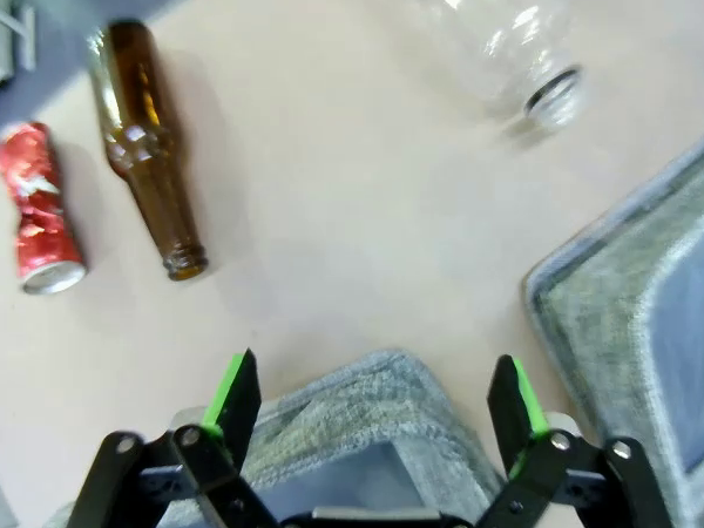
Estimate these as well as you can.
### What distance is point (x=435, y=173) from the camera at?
24.9 centimetres

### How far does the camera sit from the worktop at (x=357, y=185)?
25.4 centimetres

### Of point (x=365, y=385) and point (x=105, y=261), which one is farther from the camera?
point (x=105, y=261)

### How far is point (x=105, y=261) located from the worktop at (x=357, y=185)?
18.9 centimetres

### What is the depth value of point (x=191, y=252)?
24.2 centimetres

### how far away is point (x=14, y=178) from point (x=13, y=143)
3.2 centimetres

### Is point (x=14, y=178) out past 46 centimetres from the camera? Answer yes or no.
no

